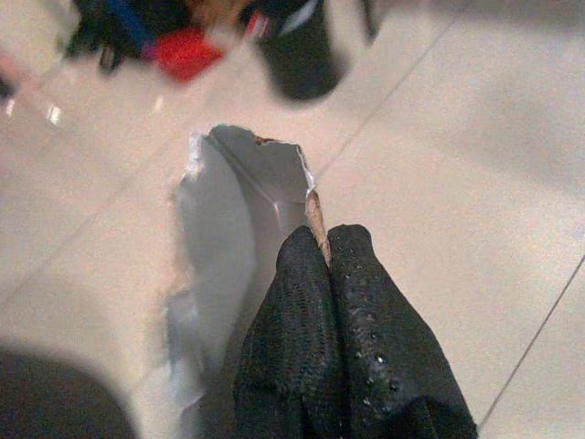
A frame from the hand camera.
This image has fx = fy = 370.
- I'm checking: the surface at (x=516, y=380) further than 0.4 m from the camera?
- yes
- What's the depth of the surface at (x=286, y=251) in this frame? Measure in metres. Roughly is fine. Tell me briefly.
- Somewhere near 0.08 m.
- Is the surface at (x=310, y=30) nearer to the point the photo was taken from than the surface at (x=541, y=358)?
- no
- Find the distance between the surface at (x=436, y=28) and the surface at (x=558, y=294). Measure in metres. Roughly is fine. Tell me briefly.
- It's about 0.81 m.
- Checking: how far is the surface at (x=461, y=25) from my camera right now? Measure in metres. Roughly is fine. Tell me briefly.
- Roughly 1.03 m from the viewpoint.
